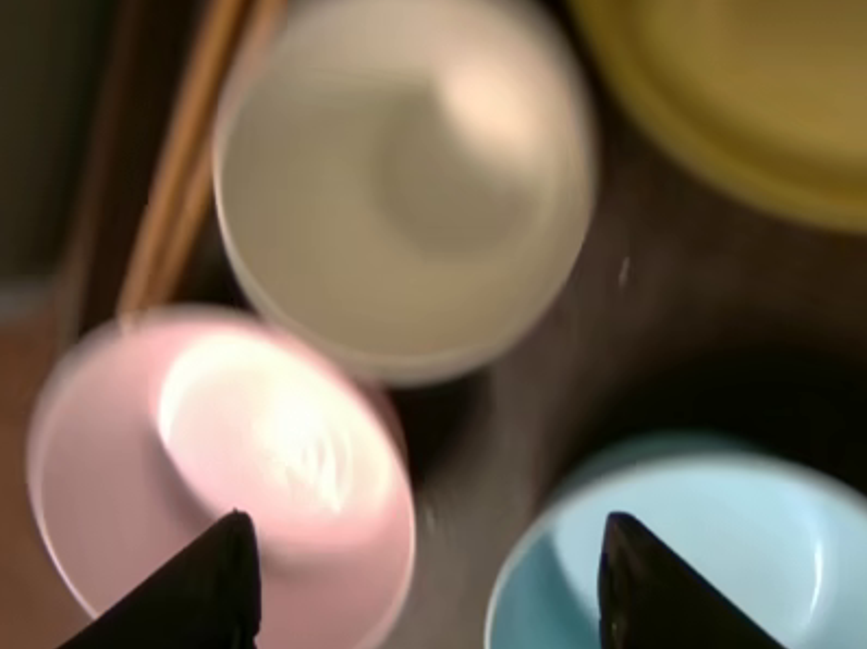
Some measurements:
Q1. Is the light blue bowl located at (783, 536) further left than the gripper is? Return JSON.
A1. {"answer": false}

Q2. Work out how far the light blue bowl located at (783, 536) is from the camera's viewpoint. Use centimeters. Return JSON.
A2. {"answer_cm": 22.0}

